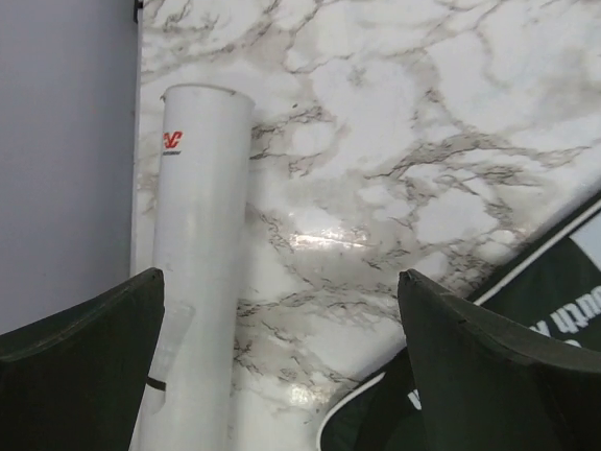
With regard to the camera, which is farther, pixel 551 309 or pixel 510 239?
pixel 510 239

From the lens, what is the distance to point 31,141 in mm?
288

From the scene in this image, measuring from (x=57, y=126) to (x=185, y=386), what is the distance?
21.7cm

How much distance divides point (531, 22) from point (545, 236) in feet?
0.53

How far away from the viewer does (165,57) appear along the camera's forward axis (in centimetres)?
36.1

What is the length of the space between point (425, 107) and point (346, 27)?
3.60 inches

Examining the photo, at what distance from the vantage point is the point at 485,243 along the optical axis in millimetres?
304

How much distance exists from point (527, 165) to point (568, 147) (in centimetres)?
3.0

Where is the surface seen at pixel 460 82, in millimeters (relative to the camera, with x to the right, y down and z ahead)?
(123, -109, 312)

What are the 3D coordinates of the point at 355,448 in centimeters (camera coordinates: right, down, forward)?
(4.0, 16.3, 29.6)

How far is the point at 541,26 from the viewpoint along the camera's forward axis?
0.989 ft

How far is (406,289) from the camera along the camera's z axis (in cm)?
14.1

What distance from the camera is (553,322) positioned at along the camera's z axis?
27.7 cm

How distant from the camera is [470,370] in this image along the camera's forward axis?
0.09 metres

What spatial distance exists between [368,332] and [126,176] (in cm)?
26.0

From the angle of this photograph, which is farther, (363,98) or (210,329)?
(363,98)

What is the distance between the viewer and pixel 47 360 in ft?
0.26

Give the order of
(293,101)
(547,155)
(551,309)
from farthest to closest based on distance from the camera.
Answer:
(293,101), (547,155), (551,309)

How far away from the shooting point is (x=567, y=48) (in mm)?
297

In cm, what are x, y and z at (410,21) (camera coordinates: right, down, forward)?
(8.7, -16.1, 32.1)

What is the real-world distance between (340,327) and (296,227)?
0.285ft

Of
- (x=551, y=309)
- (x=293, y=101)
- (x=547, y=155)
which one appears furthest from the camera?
(x=293, y=101)

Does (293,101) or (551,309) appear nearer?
(551,309)
